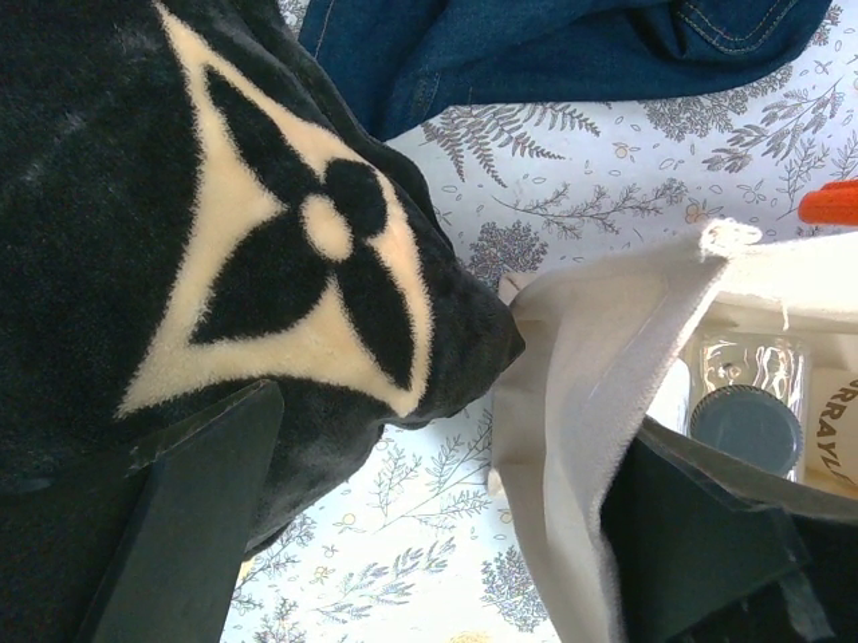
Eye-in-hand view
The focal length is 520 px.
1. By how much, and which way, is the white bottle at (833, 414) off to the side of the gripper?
Right: 9.5 inches.
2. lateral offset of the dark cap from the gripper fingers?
Right: 4.5 inches.
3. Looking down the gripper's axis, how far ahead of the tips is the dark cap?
Approximately 0.4 inches.
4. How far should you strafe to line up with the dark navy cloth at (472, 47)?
Right: 1.0 inches.
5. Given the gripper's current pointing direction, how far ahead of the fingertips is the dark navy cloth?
Approximately 8.0 inches.
